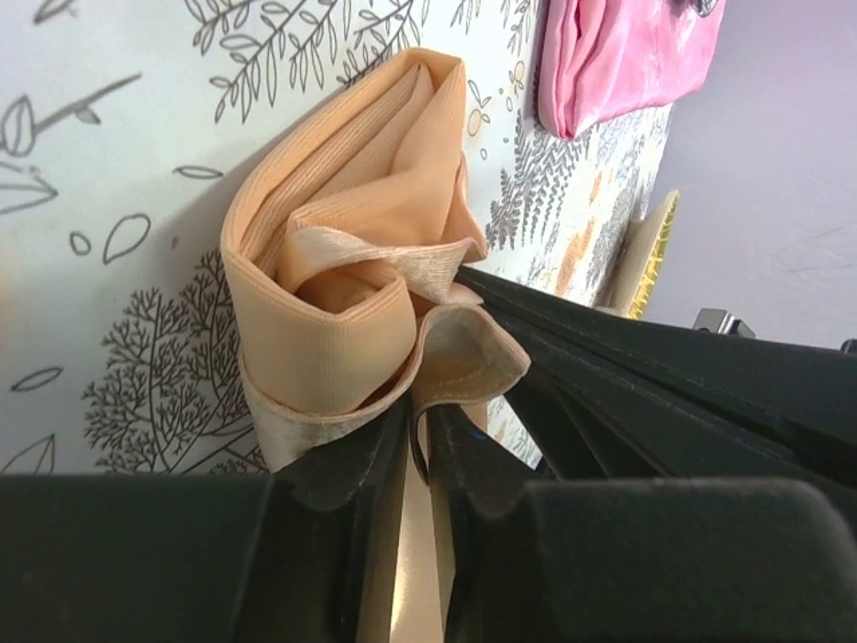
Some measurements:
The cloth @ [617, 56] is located 14.1 centimeters from the end effector's fingertips.
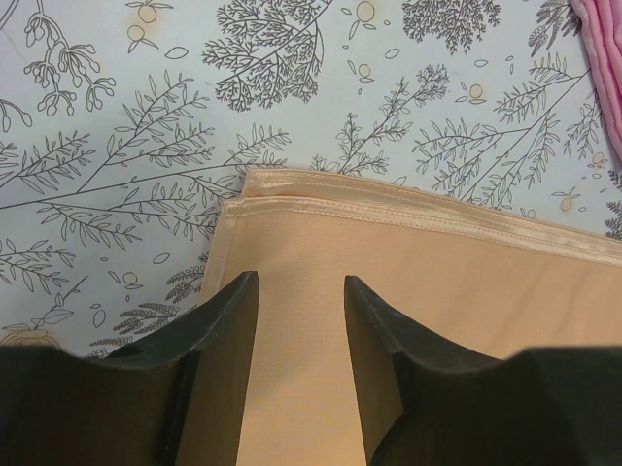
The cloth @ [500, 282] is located 14.8 centimeters from the end effector's fingertips.
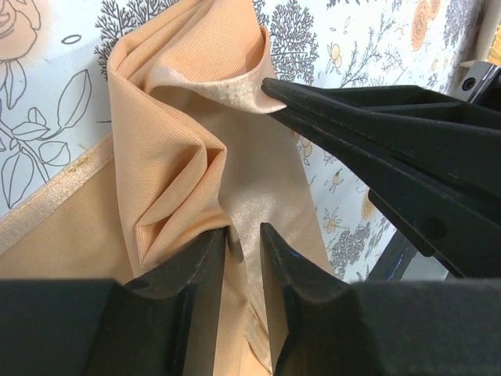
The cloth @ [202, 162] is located 5.7 centimeters from the end effector's fingertips.
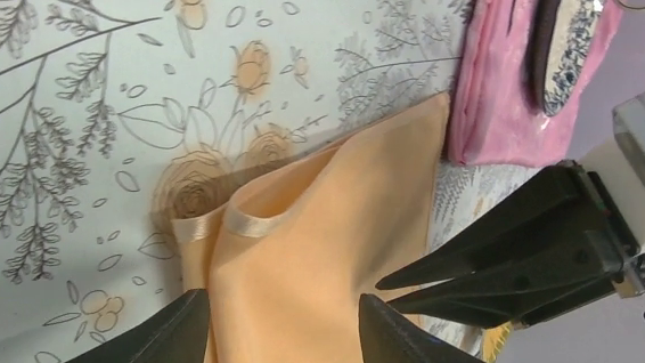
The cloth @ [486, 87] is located 26.8 centimeters from the end effector's fingertips.
